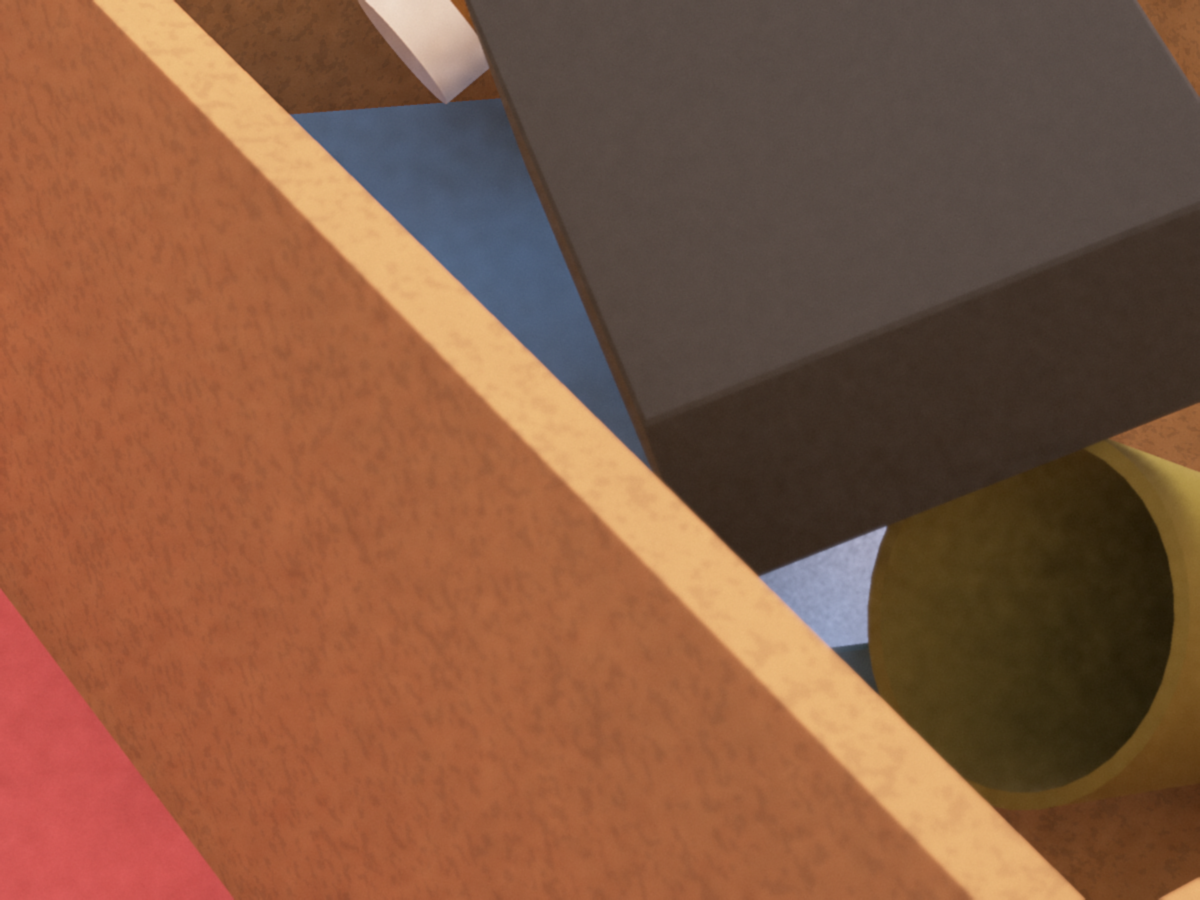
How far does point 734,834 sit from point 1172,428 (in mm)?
323

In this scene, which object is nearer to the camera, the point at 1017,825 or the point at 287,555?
the point at 287,555

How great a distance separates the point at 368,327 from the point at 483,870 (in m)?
0.09

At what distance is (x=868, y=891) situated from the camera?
356mm

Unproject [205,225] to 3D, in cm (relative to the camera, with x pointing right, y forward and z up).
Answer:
(-6.2, 45.7, 3.5)

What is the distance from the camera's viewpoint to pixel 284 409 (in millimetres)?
455

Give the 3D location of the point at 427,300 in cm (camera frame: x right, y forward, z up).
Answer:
(-2.5, 41.3, 2.1)

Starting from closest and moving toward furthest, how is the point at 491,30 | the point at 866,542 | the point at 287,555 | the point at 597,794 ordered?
the point at 597,794
the point at 287,555
the point at 491,30
the point at 866,542

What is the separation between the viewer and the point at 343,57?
27.99 inches

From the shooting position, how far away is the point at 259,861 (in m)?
0.53

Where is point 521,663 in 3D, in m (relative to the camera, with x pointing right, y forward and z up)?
(-0.011, 0.414, -0.030)

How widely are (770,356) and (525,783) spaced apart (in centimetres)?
8.3

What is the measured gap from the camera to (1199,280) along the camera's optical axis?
0.48 meters

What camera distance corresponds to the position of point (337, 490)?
0.45 metres

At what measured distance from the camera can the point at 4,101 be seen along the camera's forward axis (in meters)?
0.51

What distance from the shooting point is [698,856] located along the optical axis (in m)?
0.39

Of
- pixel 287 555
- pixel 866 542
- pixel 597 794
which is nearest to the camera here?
pixel 597 794

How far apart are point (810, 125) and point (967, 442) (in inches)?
2.35

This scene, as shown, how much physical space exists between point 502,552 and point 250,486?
0.266ft

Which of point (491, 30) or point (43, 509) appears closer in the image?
point (491, 30)

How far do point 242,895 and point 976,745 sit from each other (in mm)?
139

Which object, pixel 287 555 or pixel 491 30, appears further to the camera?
pixel 491 30

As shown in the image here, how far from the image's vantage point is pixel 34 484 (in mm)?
565
